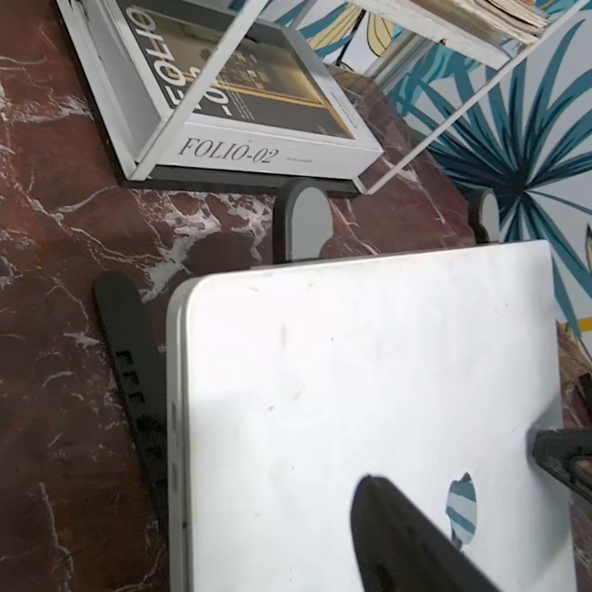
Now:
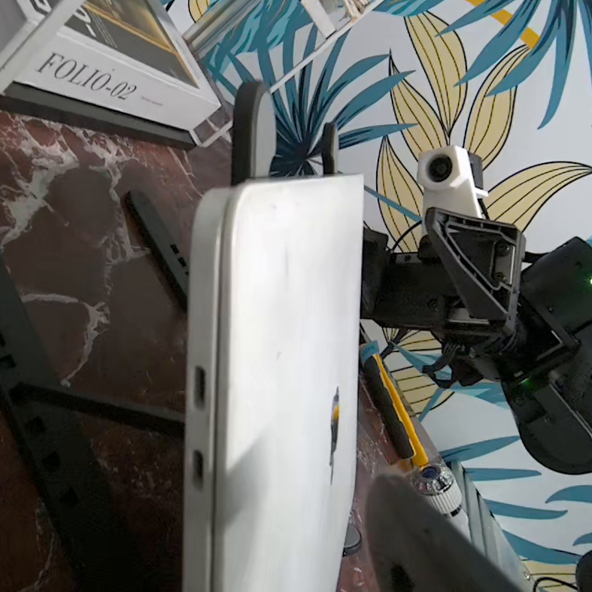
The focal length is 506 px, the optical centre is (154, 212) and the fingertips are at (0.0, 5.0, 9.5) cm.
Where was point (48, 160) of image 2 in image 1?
[190, 228]
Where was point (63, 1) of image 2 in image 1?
[188, 96]
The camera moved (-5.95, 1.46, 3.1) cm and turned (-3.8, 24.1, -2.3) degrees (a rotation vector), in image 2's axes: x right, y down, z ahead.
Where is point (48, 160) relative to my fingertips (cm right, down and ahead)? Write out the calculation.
Match in image 1: (190, 228)
Lens distortion: small
With the camera's turn undone = (190, 228) rotated by (3.8, -24.1, 2.3) degrees = (-31, 191)
Parallax in x = -31 - 48 = -79 px
Pixels from centre = -31 - 154 = -185 px
Depth = (focal length * move right - pixels from centre * move ahead) / parallax = (506 * (-5.95) - (-185) * 3.1) / (-79) = (-3010.7 - (-573.5)) / (-79) = -2437.2 / (-79) = 30.9 cm
Right of the camera ~ -6.5 cm
Down from the camera ~ -3.0 cm
Offset = (right, down, depth) - fingertips = (-6.5, -3.0, 30.9) - (0.0, 5.0, 9.5) = (-6.5, -8.0, 21.4) cm
Would closing now pinch that exact spot? no
